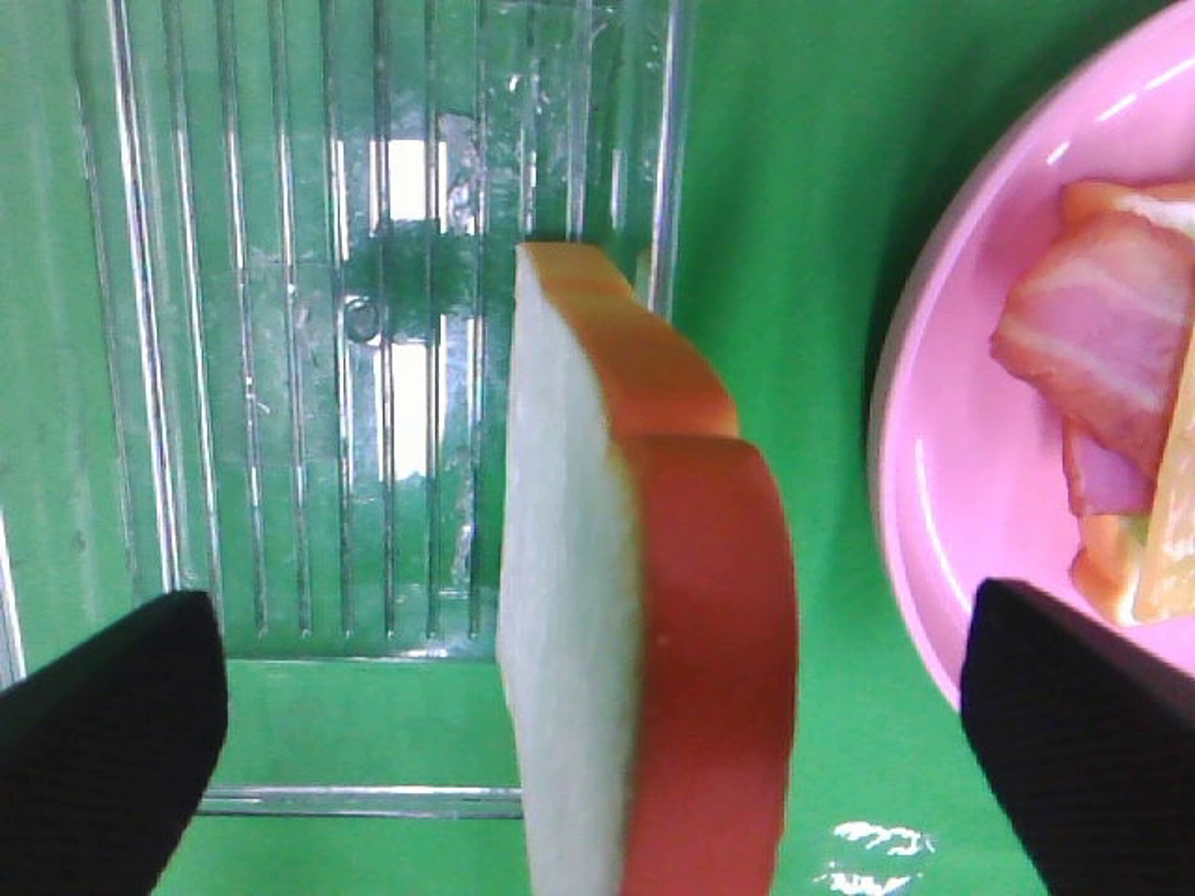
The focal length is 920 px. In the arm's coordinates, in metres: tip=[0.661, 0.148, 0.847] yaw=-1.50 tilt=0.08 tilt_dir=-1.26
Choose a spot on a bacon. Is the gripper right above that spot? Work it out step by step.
Bacon: pixel (1093, 331)
Going straight down, the gripper lands at: (593, 649)
Error right in the picture ~ 0.115 m
Error up in the picture ~ 0.021 m
Picture right, in the arm's axes = (cos(yaw), sin(yaw)) = (cos(-1.50), sin(-1.50)) = (0.071, -0.997)
Picture up, in the arm's axes = (-sin(yaw), cos(yaw)) = (0.997, 0.071)
Move = error right * picture right + error up * picture up = 0.115 * (0.071, -0.997) + 0.021 * (0.997, 0.071) = (0.029, -0.113) m
Goal = tip + move = (0.661, 0.148) + (0.029, -0.113) = (0.690, 0.035) m
Distance to move = sqrt(0.029**2 + (-0.113)**2) = 0.117 m
Lined up (within 0.02 m)? 0.117 >= 0.02, so no
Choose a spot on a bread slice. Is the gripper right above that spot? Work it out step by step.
Bread slice: pixel (648, 611)
Going straight down, the gripper lands at: (593, 649)
Error right in the picture ~ 0.004 m
Error up in the picture ~ 0.017 m
Picture right, in the arm's axes = (cos(yaw), sin(yaw)) = (cos(-1.50), sin(-1.50)) = (0.071, -0.997)
Picture up, in the arm's axes = (-sin(yaw), cos(yaw)) = (0.997, 0.071)
Move = error right * picture right + error up * picture up = 0.004 * (0.071, -0.997) + 0.017 * (0.997, 0.071) = (0.017, -0.003) m
Goal = tip + move = (0.661, 0.148) + (0.017, -0.003) = (0.678, 0.145) m
Distance to move = sqrt(0.017**2 + (-0.003)**2) = 0.017 m
Lined up (within 0.02 m)? 0.017 < 0.02, so yes
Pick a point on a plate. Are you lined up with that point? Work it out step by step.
Plate: pixel (964, 447)
Going straight down, the gripper lands at: (593, 649)
Error right in the picture ~ 0.102 m
Error up in the picture ~ -0.014 m, after correcting for the viewing angle (in raw pixels, the point is above the landing spot)
Picture right, in the arm's axes = (cos(yaw), sin(yaw)) = (cos(-1.50), sin(-1.50)) = (0.071, -0.997)
Picture up, in the arm's axes = (-sin(yaw), cos(yaw)) = (0.997, 0.071)
Move = error right * picture right + error up * picture up = 0.102 * (0.071, -0.997) + (-0.014) * (0.997, 0.071) = (-0.007, -0.103) m
Goal = tip + move = (0.661, 0.148) + (-0.007, -0.103) = (0.654, 0.045) m
Distance to move = sqrt((-0.007)**2 + (-0.103)**2) = 0.103 m
Lined up (within 0.02 m)? 0.103 >= 0.02, so no
